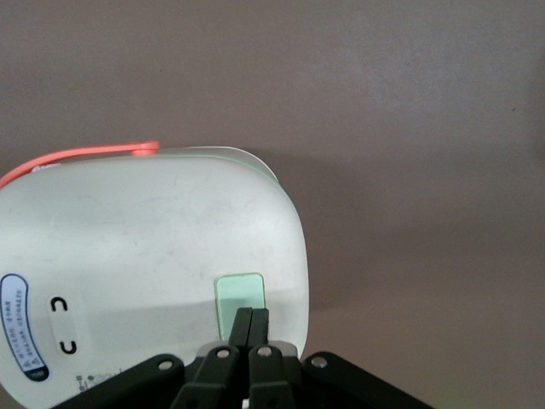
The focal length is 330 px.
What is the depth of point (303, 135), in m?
0.334
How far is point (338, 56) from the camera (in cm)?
31.9
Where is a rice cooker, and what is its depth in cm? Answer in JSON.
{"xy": [153, 255], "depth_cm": 16.7}
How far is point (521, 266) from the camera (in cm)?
38.2
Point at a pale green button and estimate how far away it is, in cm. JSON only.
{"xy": [238, 297], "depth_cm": 17.5}
